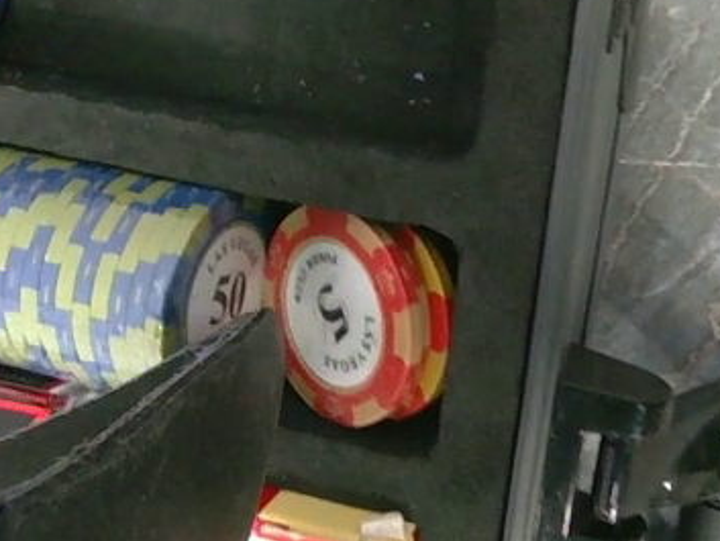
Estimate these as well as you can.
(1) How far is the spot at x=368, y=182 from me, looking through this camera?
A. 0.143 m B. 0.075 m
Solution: A. 0.143 m
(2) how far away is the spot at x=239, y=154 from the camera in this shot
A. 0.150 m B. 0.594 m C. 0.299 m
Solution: A. 0.150 m
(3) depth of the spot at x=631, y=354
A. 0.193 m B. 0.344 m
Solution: A. 0.193 m
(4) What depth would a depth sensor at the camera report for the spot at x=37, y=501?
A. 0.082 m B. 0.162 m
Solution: A. 0.082 m
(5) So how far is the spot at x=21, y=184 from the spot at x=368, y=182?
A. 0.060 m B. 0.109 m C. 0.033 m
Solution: A. 0.060 m
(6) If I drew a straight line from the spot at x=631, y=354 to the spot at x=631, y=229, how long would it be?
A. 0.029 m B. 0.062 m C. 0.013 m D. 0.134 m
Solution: A. 0.029 m
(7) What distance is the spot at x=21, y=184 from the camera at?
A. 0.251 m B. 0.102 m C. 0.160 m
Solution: C. 0.160 m
